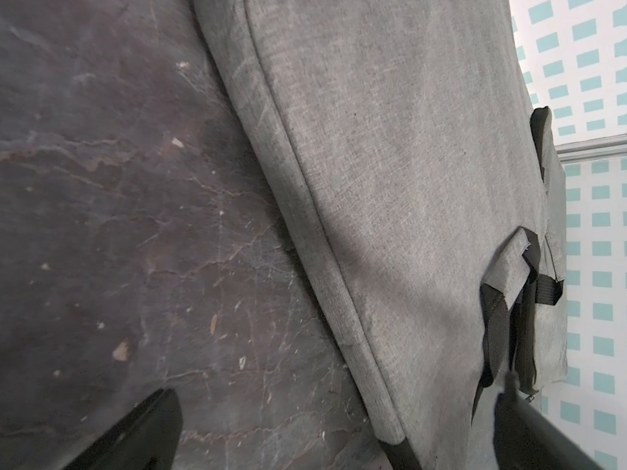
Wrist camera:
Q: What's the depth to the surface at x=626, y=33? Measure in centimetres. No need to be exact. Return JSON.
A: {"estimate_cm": 48}
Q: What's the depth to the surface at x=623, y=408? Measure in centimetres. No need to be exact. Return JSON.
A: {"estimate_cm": 54}
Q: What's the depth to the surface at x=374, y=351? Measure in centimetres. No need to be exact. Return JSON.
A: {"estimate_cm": 15}
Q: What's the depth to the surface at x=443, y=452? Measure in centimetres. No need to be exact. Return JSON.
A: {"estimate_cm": 19}
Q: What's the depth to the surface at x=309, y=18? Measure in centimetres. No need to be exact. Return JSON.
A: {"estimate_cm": 12}
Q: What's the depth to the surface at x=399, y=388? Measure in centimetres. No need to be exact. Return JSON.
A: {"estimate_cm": 16}
